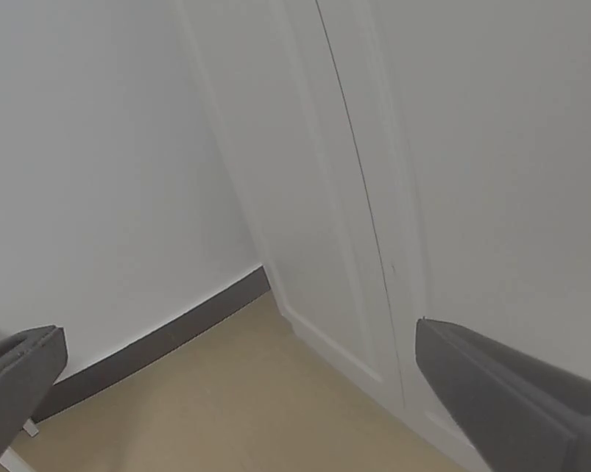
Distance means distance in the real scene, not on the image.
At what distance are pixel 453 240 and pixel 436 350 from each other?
0.293 m

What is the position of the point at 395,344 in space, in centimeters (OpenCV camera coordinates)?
(14.8, 16.2, 56.8)

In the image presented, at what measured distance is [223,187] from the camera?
3.260 ft

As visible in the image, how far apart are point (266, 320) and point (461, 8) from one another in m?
0.974

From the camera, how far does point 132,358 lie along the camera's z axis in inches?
39.04

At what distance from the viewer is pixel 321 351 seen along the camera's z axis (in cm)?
90.0

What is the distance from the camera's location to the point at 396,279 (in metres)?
0.474

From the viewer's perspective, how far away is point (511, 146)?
10.25 inches

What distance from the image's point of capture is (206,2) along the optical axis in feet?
1.532

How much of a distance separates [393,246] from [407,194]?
0.083 metres

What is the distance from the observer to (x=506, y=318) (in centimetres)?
35.9

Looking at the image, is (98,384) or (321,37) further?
(98,384)

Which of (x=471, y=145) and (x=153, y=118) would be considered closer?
(x=471, y=145)

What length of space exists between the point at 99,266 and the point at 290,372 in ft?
1.720

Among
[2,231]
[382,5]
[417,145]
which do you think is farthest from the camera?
[2,231]

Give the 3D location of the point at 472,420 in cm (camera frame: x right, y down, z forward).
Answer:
(4.0, 4.3, 8.3)

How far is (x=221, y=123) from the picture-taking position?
2.148 feet

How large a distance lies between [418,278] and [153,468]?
70.6 cm

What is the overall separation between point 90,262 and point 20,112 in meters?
0.392

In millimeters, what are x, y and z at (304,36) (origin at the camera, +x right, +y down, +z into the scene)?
(14, -206, 360)

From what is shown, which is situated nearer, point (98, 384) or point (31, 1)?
point (31, 1)

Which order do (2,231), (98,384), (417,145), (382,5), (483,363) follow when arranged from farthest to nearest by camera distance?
(98,384)
(2,231)
(417,145)
(382,5)
(483,363)

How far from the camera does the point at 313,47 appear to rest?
1.179ft
